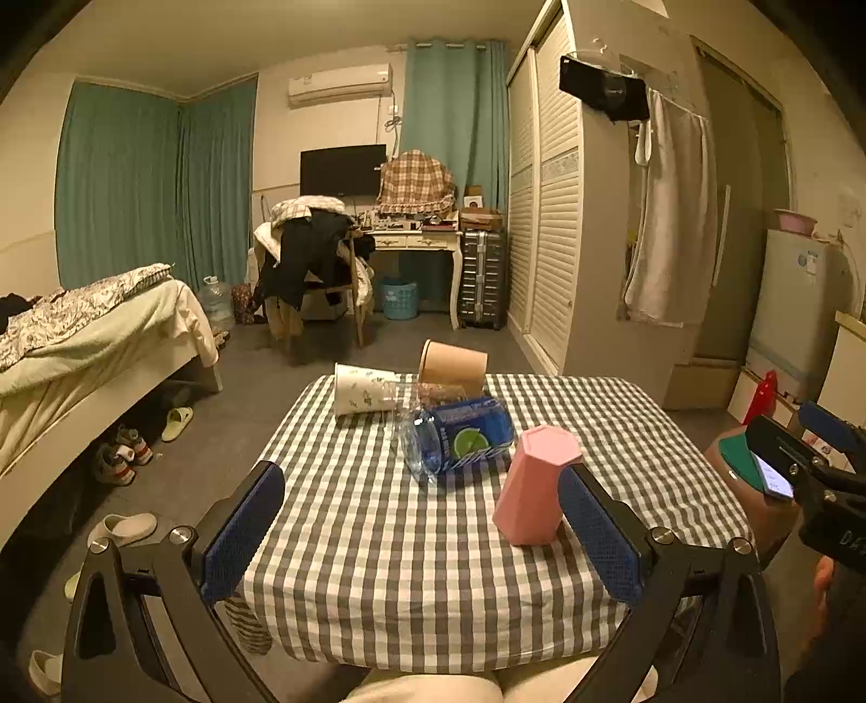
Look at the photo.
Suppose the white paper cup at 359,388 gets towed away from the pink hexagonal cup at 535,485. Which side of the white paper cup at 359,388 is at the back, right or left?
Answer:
right
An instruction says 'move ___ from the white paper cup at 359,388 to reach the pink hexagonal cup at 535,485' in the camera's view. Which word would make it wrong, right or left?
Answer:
left
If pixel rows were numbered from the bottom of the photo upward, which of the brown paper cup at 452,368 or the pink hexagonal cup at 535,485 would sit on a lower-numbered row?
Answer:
the pink hexagonal cup
